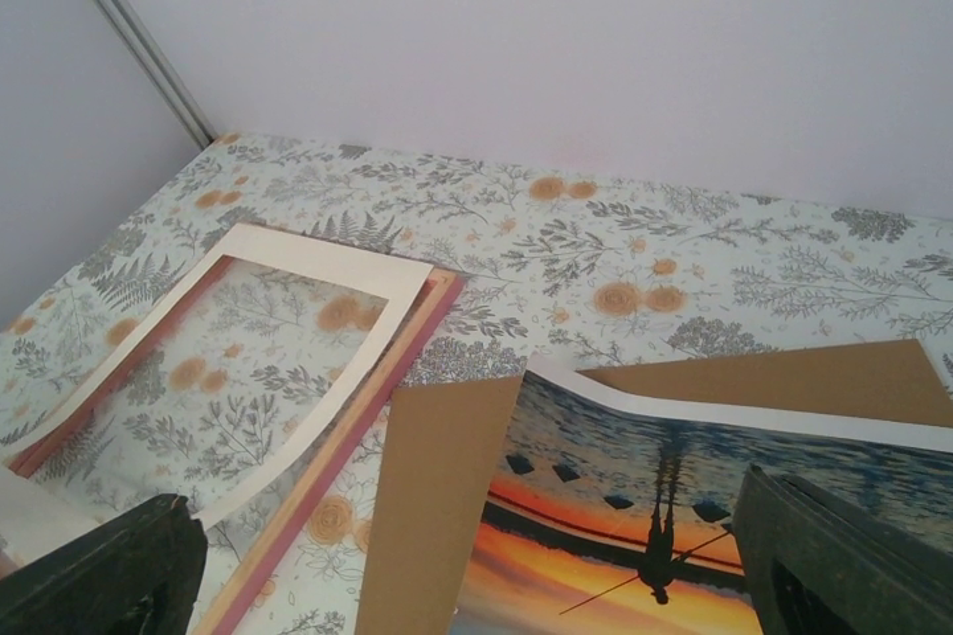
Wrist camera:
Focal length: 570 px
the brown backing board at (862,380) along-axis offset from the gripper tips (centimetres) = 28.0
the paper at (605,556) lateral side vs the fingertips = right
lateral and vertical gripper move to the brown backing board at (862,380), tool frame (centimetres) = 27.8 to the right and 13.7 down
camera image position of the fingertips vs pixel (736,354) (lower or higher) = lower
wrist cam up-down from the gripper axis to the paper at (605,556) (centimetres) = 22.7 down
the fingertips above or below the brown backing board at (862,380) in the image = below
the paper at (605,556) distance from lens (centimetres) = 37.2
